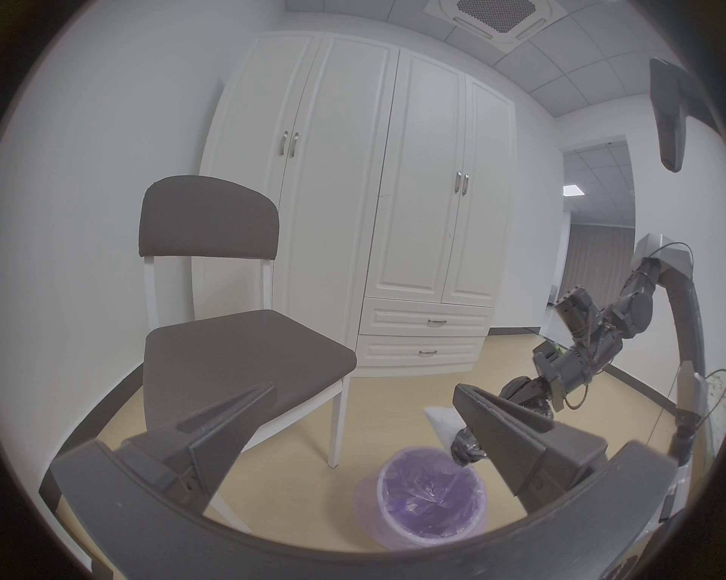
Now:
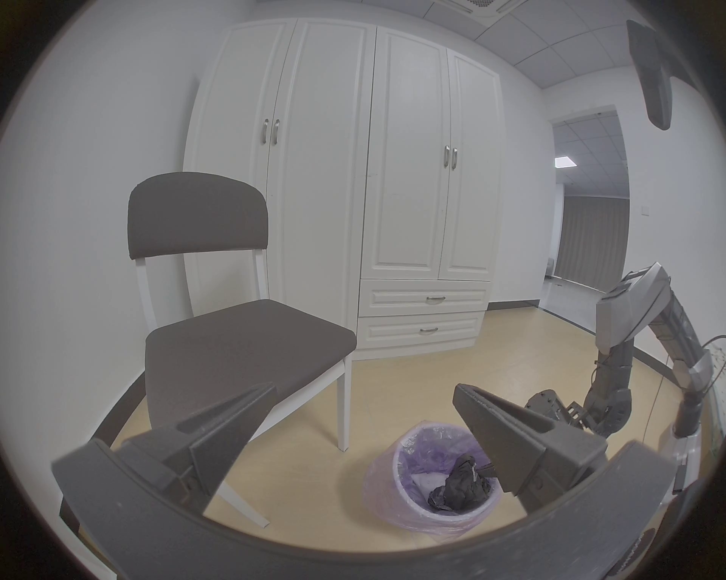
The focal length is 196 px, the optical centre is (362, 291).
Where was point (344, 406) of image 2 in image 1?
[338, 423]
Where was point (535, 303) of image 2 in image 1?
[536, 330]
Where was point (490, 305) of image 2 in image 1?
[491, 330]
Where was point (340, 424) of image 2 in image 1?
[331, 441]
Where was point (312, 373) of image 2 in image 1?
[310, 390]
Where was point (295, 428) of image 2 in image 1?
[285, 440]
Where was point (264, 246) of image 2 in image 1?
[273, 256]
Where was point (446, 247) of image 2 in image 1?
[451, 271]
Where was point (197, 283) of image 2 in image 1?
[201, 284]
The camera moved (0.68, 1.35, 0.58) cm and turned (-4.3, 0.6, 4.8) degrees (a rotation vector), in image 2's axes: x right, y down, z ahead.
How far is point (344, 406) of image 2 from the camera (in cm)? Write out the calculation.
Match in image 1: (338, 423)
Lens distortion: too large to triangulate
Estimated depth ≈ 45.6 cm
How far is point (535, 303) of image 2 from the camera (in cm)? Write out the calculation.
Match in image 1: (536, 330)
Lens distortion: too large to triangulate
Estimated depth ≈ 200.8 cm
